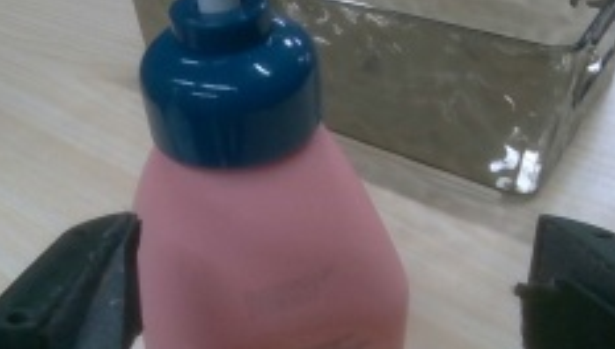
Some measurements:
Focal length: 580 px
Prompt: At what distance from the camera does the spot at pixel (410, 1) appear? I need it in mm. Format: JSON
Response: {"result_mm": 418}

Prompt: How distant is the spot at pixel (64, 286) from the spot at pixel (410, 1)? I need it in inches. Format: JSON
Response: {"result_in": 15.3}

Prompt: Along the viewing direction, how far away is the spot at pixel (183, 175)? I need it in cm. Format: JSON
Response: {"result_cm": 11.9}

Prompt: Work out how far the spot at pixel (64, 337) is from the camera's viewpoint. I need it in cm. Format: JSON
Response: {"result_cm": 6.7}

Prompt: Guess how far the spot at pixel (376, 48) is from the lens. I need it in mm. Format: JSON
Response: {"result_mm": 265}

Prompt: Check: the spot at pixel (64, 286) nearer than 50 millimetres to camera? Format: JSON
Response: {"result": false}

